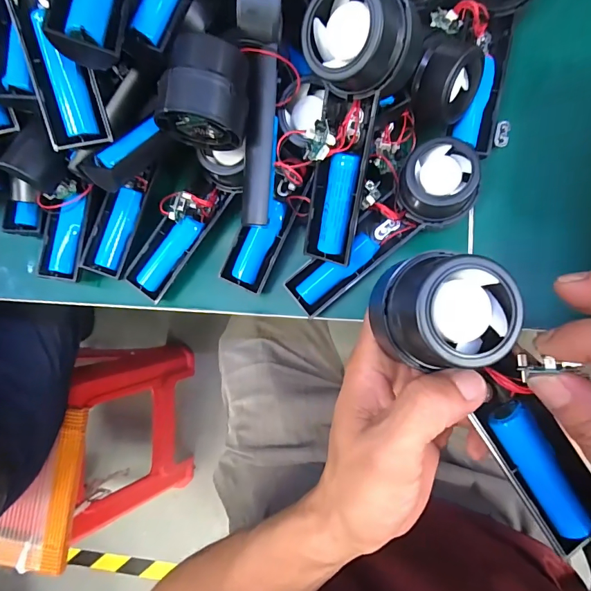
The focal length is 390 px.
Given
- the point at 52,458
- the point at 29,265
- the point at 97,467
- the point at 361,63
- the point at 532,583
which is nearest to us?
the point at 361,63

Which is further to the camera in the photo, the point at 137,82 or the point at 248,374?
the point at 248,374

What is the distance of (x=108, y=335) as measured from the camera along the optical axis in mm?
1041

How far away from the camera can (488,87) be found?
29.3 cm

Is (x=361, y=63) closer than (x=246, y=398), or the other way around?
(x=361, y=63)

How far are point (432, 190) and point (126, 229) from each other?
24.0 centimetres

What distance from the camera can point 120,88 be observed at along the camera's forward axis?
26.1 cm

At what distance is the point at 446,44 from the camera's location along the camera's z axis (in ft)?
0.836

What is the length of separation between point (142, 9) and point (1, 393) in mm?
494

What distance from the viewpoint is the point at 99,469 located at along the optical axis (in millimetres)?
957

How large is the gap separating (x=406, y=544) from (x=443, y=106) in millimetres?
327

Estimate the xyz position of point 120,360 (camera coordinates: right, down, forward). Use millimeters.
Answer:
(-388, 145, 858)

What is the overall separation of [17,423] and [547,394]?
59.7 centimetres

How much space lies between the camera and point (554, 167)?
11.85 inches

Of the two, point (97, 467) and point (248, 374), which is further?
point (97, 467)

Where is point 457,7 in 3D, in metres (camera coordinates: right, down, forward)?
(0.123, -0.218, 0.293)

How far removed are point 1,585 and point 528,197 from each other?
1307mm

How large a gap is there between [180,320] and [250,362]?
628mm

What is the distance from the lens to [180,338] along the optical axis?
1.073 metres

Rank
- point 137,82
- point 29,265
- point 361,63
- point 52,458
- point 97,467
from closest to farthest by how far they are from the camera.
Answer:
point 361,63 → point 137,82 → point 29,265 → point 52,458 → point 97,467

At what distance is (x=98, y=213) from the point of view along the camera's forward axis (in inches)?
12.52

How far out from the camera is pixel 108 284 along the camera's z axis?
33.8 cm

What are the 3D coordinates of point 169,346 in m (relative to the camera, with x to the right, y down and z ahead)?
(-0.334, 0.135, 1.029)
